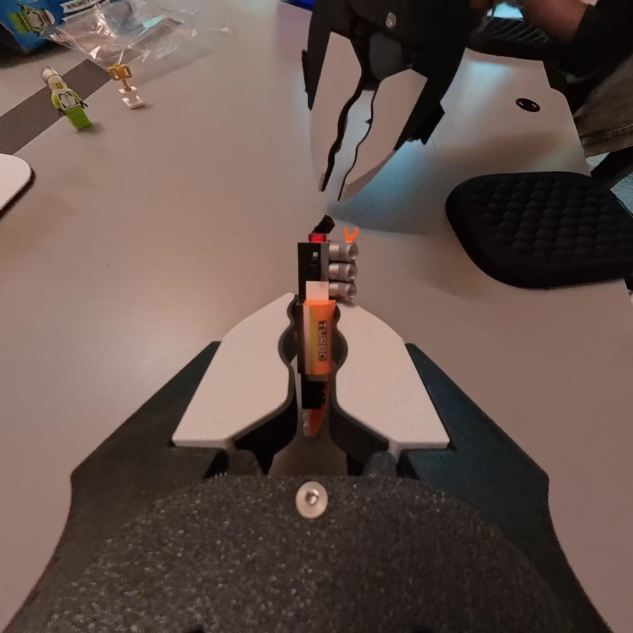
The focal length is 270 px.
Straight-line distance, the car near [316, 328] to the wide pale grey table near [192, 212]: 19 cm.
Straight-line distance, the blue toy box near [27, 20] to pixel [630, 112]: 102 cm.
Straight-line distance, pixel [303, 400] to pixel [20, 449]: 16 cm.
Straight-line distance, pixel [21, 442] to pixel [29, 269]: 12 cm.
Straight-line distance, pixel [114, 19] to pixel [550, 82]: 64 cm.
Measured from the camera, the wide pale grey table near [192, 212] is 23 cm away.
